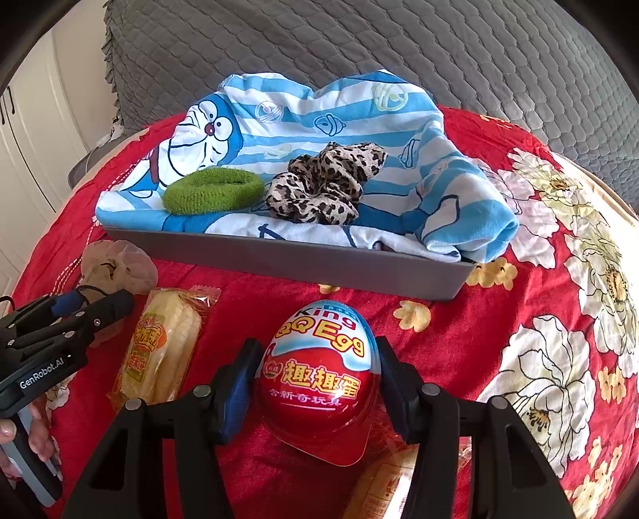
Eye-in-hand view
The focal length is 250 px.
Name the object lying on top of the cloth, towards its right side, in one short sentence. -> It is a leopard-print scrunchie.
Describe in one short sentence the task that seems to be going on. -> Someone seems to be using hand-held grippers to sort or pick up small items on a bed.
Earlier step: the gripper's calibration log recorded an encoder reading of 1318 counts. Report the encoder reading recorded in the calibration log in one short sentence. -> The recorded encoder reading was 1318 counts.
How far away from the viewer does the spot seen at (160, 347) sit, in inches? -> around 4.1 inches
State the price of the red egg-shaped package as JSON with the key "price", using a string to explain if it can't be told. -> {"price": "can't tell from the photo"}
